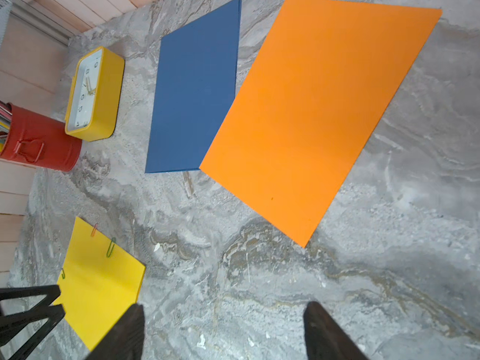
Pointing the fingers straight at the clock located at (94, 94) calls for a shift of 22.6 cm to the left and 1.6 cm up.
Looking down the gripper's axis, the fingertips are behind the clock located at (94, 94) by 36.9 cm.
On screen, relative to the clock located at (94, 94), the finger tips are lower.
